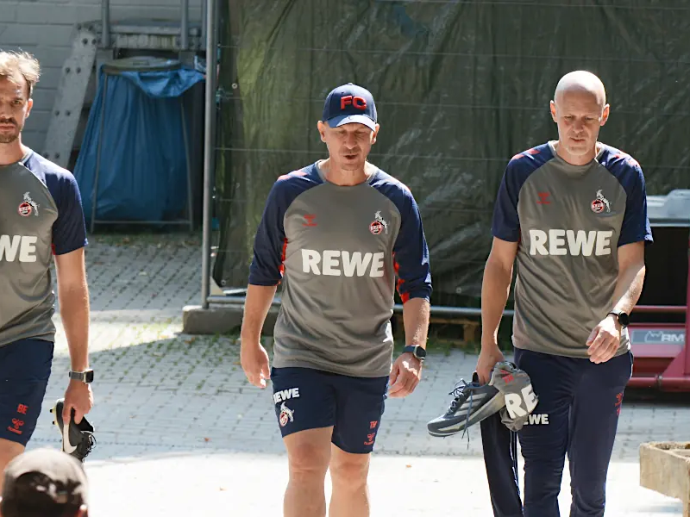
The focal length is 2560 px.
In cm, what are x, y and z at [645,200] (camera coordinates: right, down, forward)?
(119, -23, 1013)

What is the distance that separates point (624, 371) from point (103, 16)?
25658 millimetres

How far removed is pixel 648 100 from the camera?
2176cm

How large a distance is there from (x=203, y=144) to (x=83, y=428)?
25.5 metres

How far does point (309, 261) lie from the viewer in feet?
33.0

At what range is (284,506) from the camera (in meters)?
9.83

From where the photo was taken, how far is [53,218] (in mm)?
9766

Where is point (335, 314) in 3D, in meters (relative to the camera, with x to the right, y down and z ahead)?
(-0.04, 0.22, 10.06)

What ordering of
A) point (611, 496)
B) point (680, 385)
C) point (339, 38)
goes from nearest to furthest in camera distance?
point (611, 496)
point (680, 385)
point (339, 38)

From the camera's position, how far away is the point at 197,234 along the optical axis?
3457 cm

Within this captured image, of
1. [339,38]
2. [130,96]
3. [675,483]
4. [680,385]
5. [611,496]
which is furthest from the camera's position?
[130,96]

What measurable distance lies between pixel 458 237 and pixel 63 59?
15.0 metres

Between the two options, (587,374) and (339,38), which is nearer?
(587,374)

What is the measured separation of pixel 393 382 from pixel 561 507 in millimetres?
3591

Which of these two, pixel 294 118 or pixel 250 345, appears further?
pixel 294 118

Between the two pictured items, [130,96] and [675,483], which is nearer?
[675,483]

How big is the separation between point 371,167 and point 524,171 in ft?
2.07

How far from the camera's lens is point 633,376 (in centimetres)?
1844

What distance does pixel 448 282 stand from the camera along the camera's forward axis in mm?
22579

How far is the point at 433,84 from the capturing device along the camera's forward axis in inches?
875

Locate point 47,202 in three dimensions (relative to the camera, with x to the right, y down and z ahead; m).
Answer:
(-1.14, -0.21, 9.75)

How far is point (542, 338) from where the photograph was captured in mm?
10255

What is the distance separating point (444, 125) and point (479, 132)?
317 mm
